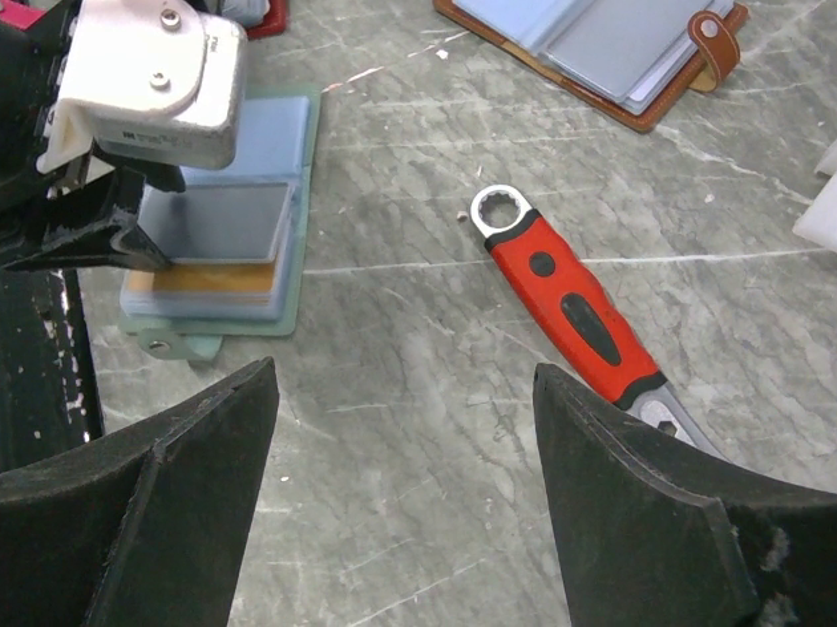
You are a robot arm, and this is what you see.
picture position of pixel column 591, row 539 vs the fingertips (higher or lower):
Lower.
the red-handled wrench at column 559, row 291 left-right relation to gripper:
Right.
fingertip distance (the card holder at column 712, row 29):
10.7 inches.
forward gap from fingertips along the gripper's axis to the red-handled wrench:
4.2 inches.
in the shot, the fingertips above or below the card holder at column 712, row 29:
Below.
